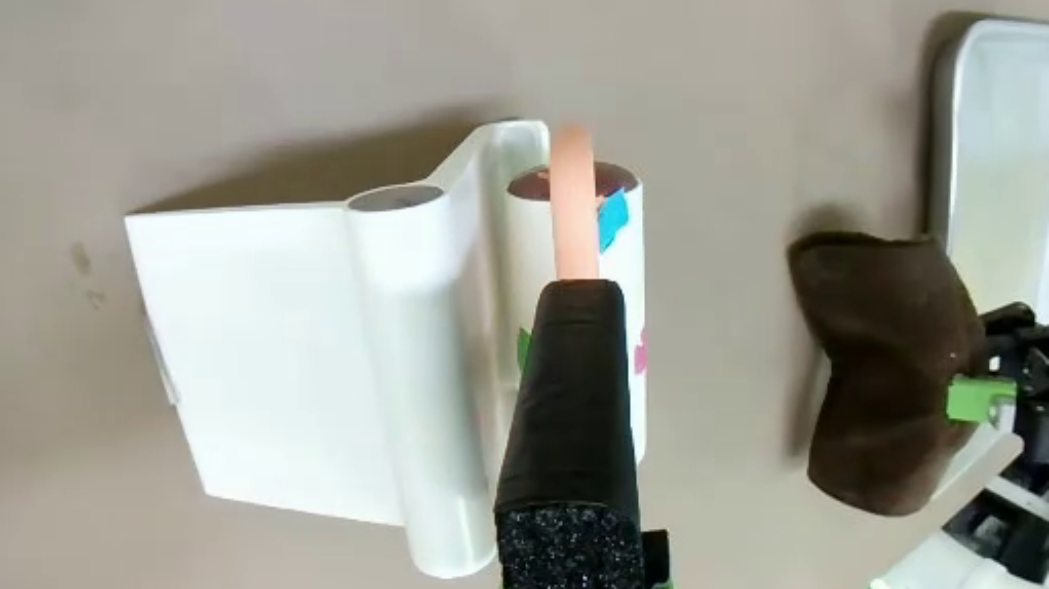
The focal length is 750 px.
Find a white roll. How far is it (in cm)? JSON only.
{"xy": [405, 243], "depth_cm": 16.2}
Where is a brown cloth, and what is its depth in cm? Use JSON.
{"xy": [889, 308], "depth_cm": 34.0}
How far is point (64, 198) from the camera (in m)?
0.19
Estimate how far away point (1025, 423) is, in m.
0.30
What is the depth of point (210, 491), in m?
0.24
